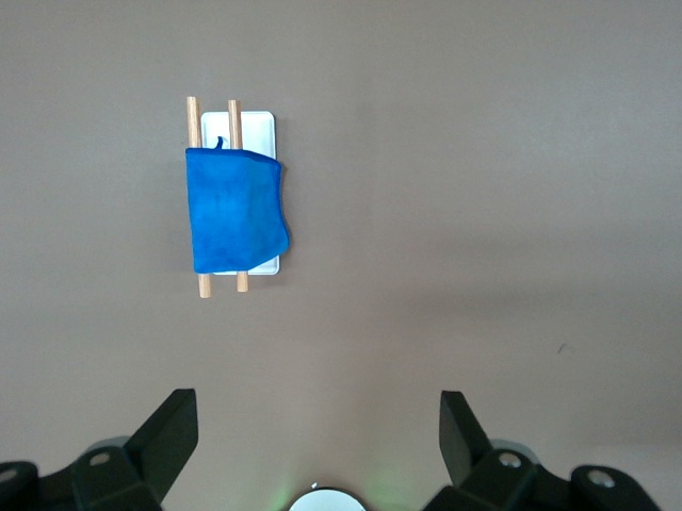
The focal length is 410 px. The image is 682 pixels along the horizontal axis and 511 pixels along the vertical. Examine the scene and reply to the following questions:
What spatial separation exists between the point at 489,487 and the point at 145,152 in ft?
2.158

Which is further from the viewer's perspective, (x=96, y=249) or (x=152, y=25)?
(x=96, y=249)

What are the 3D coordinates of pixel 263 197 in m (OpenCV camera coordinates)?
(-0.110, -0.085, 0.561)

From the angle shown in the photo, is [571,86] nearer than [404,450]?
Yes

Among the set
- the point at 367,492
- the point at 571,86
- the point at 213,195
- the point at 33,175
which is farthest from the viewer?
the point at 367,492

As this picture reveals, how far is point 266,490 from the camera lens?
2.335ft

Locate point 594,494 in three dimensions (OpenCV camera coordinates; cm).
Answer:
(5.5, 5.2, 9.0)

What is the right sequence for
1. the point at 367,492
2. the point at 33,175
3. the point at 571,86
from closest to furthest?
the point at 571,86 → the point at 33,175 → the point at 367,492

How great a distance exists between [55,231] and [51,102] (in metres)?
0.193

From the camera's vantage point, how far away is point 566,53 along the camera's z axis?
1.894ft

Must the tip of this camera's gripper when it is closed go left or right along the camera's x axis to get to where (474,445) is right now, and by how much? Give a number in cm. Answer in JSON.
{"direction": "right", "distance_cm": 4.7}

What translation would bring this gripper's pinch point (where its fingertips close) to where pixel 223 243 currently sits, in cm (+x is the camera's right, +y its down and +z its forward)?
(-14.0, -8.3, 35.0)

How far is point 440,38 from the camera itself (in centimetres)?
57.8

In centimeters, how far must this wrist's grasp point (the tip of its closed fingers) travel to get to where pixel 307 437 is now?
58.0

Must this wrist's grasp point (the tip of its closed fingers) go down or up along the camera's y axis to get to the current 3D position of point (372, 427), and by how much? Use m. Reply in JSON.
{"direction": "down", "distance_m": 0.216}

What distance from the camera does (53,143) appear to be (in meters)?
0.620

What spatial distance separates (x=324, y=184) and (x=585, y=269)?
0.420 metres

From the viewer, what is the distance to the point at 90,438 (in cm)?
70.3

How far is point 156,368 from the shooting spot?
0.678 m

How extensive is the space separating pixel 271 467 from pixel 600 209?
67.4 centimetres

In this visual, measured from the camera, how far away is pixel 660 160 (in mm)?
599

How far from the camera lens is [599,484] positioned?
93 mm

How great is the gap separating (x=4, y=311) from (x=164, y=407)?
72.7 cm

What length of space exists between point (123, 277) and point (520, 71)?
67.5cm

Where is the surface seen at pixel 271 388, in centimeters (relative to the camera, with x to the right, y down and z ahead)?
(-12.0, 21.1, 67.8)

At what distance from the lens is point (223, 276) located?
649 mm

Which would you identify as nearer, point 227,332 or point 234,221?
point 234,221
